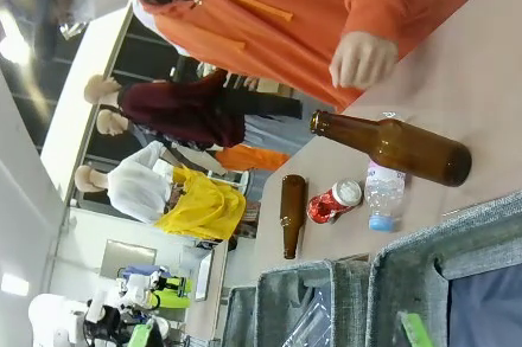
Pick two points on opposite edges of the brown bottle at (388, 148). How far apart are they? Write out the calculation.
Physical span ≈ 5.1 cm
Endpoints: (383, 166), (398, 121)
Span in pixels = √((398 - 383)² + (166 - 121)²) = 47 px
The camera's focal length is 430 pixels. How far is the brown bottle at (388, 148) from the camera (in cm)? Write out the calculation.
Distance = focal length · physical span / span in pixels = 430 · 5.1 / 47 = 46.7 cm
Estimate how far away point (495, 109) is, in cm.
42.5
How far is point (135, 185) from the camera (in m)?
2.46
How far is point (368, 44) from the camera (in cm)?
50.1
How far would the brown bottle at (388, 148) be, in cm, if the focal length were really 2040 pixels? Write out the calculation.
Distance = focal length · physical span / span in pixels = 2040 · 5.1 / 47 = 221.4 cm
